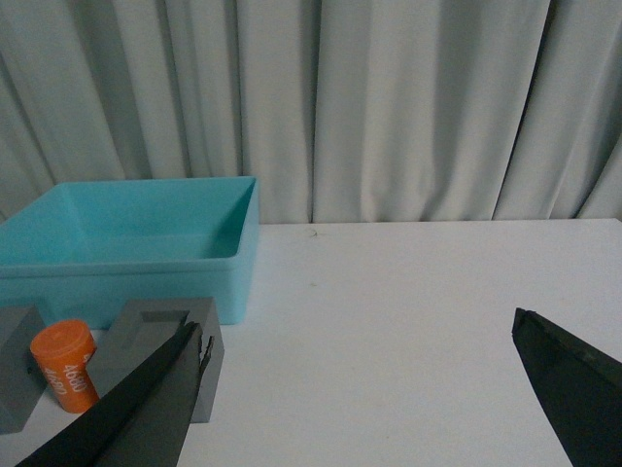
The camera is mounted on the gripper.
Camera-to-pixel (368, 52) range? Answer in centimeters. I'd estimate 53.4 cm.
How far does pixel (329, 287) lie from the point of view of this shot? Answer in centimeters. Pixel (329, 287) sits about 56.2 cm away.
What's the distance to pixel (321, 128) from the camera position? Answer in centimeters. It's roughly 60.1 cm from the lens.
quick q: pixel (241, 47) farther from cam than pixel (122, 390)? Yes
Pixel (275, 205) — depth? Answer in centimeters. That's 69.8 cm.
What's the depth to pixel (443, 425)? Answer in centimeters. Close to 36.9 cm.
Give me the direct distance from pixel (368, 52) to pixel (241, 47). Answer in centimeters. I'd say 17.6 cm.
